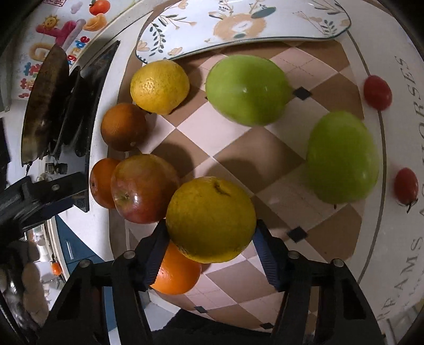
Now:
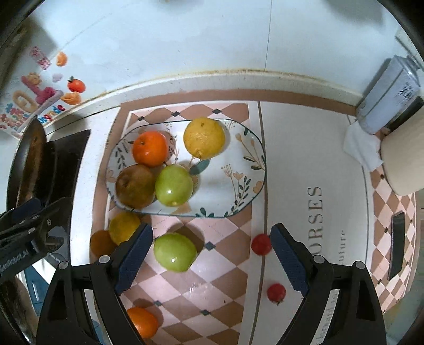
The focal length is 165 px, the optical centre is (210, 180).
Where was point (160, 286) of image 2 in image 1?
hidden
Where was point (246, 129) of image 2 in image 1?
out of view
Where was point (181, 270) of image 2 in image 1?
[264, 111]
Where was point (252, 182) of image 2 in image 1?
[336, 22]
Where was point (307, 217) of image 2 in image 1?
[406, 85]
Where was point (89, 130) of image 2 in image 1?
[117, 41]
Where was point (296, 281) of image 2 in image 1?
on the gripper
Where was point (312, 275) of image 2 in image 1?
on the gripper
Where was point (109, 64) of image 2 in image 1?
out of view
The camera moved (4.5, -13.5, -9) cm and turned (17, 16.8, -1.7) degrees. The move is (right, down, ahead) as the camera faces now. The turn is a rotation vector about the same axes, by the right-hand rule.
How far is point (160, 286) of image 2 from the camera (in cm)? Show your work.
Same point in image 1: hidden, so can't triangulate
Estimated depth ≈ 22.6 cm
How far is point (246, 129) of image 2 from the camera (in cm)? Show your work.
Same point in image 1: out of view, so can't triangulate
Estimated depth ≈ 24.8 cm
